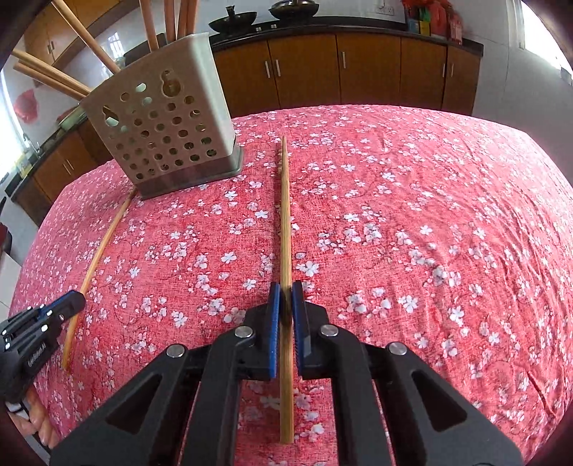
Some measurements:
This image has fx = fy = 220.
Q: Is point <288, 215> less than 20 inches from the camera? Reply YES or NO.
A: YES
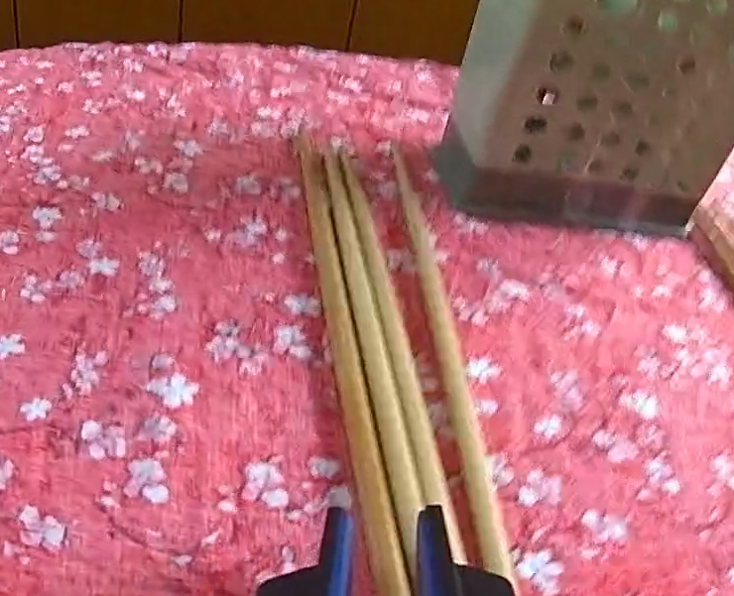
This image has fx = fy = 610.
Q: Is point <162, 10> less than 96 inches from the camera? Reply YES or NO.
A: YES
